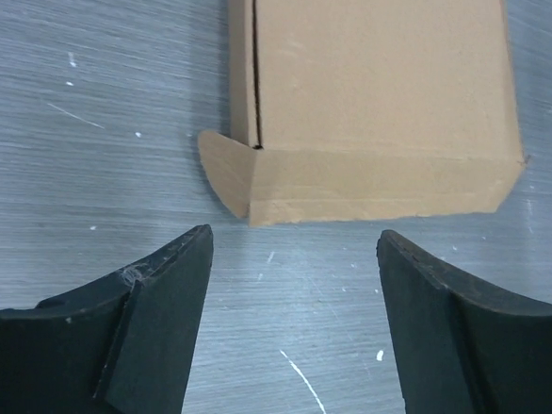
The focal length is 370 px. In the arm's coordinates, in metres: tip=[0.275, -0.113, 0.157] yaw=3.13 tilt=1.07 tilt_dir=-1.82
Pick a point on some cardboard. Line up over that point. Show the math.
Cardboard: at (373, 103)
Spot straight below the gripper: (216, 234)
Offset right in the picture: about 0.100 m
Offset up in the picture: about 0.098 m
Picture right, in the arm's axes = (cos(yaw), sin(yaw)) = (cos(3.13), sin(3.13)) = (-1.000, 0.012)
Picture up, in the arm's axes = (-sin(yaw), cos(yaw)) = (-0.012, -1.000)
Move = offset right * picture right + offset up * picture up = 0.100 * (-1.000, 0.012) + 0.098 * (-0.012, -1.000) = (-0.101, -0.097) m
New position = tip + move = (0.275, -0.113) + (-0.101, -0.097) = (0.174, -0.210) m
Length of the move = sqrt((-0.101)^2 + (-0.097)^2) = 0.140 m
Lined up before the move (within 0.02 m)? 0.140 >= 0.02, so no
